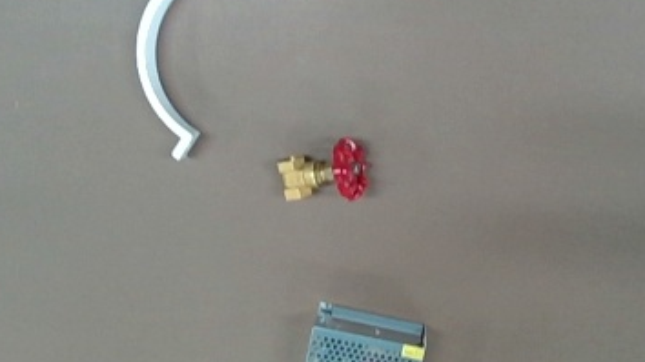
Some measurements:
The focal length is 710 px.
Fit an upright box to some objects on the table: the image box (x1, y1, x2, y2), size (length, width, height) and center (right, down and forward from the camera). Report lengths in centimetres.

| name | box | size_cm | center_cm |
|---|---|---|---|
| brass valve | [277, 138, 370, 202] | [7.6, 4.8, 4.6] | [0.2, -0.6, 59.9] |

